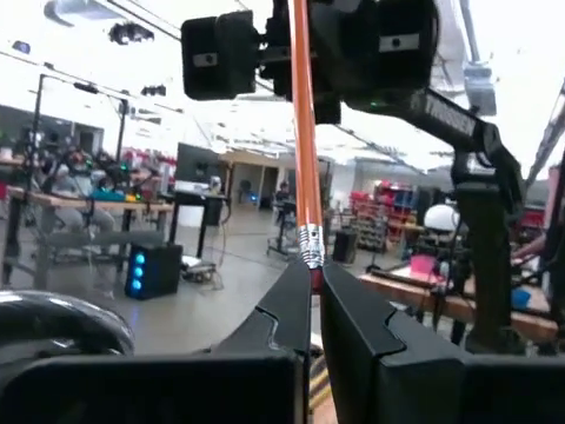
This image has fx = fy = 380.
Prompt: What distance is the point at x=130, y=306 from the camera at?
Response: approximately 130.6 in

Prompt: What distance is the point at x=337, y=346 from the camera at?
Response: approximately 3.2 in

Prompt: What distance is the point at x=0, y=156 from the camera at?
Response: approximately 197.2 in

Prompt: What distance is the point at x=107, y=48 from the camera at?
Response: approximately 193.3 in

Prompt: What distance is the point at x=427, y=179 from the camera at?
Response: approximately 189.5 in

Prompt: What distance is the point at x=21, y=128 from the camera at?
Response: approximately 198.4 in

